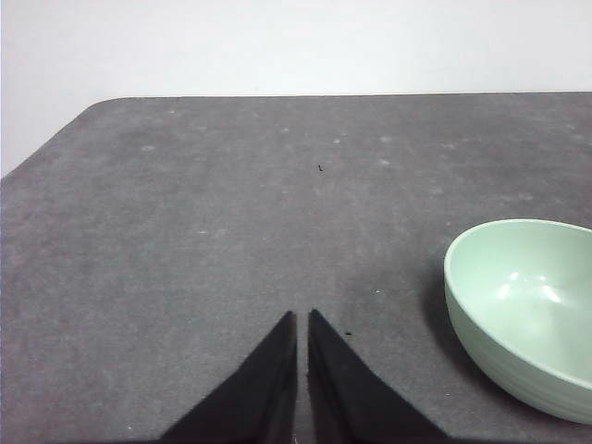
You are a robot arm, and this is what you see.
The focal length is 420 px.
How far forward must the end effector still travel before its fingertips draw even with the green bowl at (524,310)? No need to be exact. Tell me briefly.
The green bowl at (524,310) is 142 mm ahead.
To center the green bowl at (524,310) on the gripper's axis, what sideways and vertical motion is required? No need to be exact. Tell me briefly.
Go 149 mm to the right and 85 mm down.
